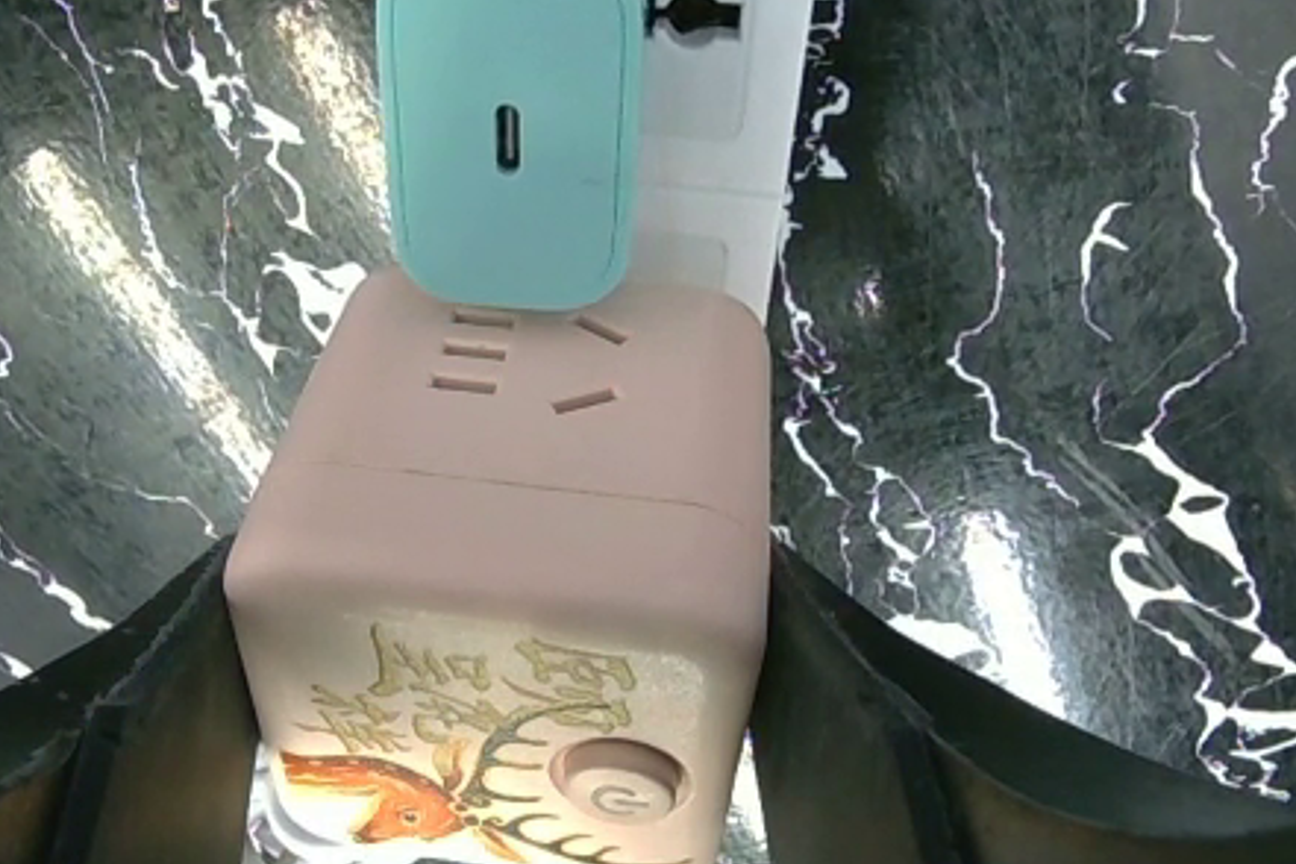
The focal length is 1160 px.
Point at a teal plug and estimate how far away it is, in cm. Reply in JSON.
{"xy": [512, 1], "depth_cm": 11.6}
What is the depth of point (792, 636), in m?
0.117
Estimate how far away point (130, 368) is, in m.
0.250
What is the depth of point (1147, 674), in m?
0.254
